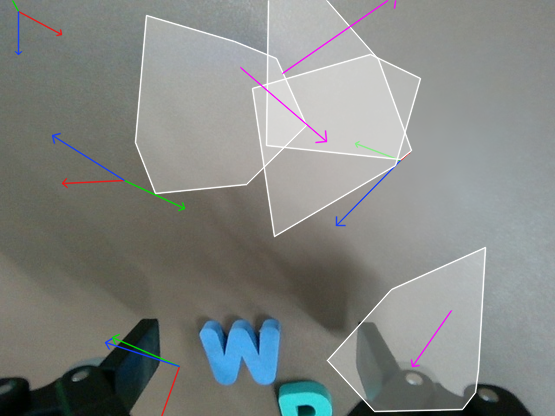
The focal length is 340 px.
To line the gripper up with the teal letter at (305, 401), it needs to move 0.9 in to the right.
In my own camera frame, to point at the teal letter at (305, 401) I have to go down.
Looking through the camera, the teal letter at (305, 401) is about 6.3 in away.
